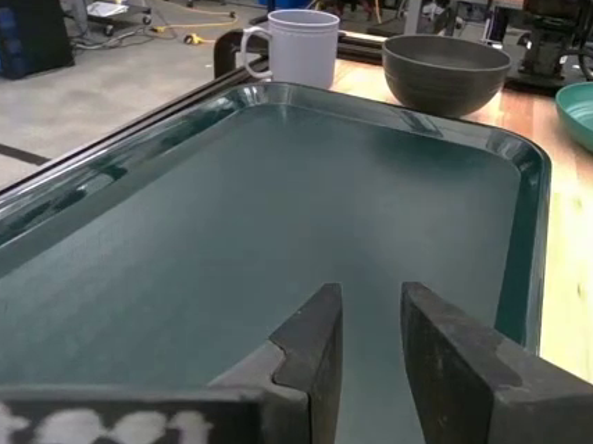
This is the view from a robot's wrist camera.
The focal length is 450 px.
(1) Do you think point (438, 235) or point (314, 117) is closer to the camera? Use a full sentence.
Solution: In the comparison between point (438, 235) and point (314, 117), the closer to the camera is point (438, 235).
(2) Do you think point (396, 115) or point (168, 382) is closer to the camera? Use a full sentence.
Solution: In the comparison between point (396, 115) and point (168, 382), the closer to the camera is point (168, 382).
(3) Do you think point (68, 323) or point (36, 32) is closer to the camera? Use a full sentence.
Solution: In the comparison between point (68, 323) and point (36, 32), the closer to the camera is point (68, 323).
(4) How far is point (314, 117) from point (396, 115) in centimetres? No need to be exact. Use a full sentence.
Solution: The real-world distance between point (314, 117) and point (396, 115) is approximately 9 cm.
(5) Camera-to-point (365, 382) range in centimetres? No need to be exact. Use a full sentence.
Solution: The camera is separated from point (365, 382) by 23 cm.
